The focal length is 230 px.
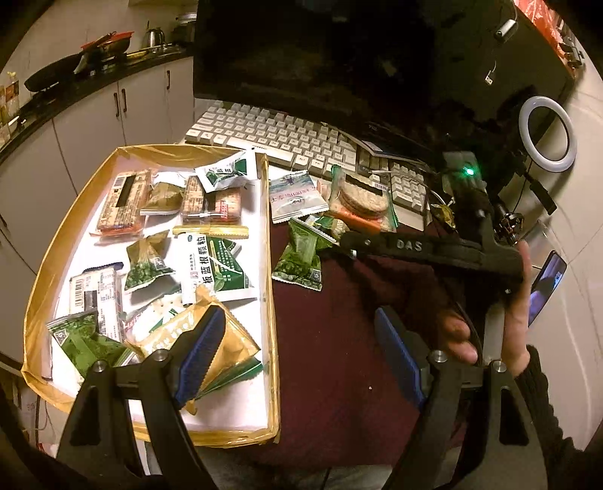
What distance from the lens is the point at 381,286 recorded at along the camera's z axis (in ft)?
0.80

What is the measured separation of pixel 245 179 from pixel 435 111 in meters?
0.35

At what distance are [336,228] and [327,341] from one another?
11.7 centimetres

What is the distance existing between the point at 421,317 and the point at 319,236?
0.489 feet

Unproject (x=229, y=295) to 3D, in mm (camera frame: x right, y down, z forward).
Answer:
(-56, 38, 179)

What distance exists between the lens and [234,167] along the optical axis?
0.808ft

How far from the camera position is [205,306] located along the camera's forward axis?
0.496 ft

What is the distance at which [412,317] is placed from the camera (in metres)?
0.23

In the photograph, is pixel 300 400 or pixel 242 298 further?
pixel 242 298

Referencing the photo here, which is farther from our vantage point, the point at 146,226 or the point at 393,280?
the point at 393,280

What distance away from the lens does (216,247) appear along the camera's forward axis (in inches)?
7.71

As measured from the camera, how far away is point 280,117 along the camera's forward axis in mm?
350

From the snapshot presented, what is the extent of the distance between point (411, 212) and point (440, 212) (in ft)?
0.20

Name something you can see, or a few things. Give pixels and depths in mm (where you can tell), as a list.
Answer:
- ring light (547, 132)
- gold-rimmed tray (266, 265): 184 mm
- white keyboard (264, 132): 327 mm
- phone (547, 287)
- dark monitor (320, 57): 273 mm

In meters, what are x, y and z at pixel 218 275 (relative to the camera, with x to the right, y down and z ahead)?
(-0.067, 0.022, 0.183)

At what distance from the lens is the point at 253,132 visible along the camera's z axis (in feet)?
1.06

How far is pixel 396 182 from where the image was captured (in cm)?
34.8

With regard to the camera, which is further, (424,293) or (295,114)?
(295,114)
